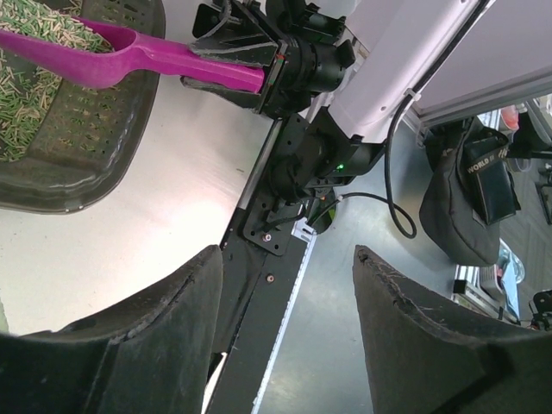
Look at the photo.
Question: The spot at (381, 312) vs the spot at (185, 208): is the first one nearer the camera?
Answer: yes

Question: Camera distance of the spot at (65, 89), in mm? No need to be exact.
Answer: 313 mm or so.

Question: I'd like the distance from the camera to the spot at (313, 32). In mm, please. No need to be exact.
Answer: It's about 415 mm away.

Question: How much distance separates the camera from the spot at (427, 247), in mm? No need to be exact.
Answer: Close to 701 mm.

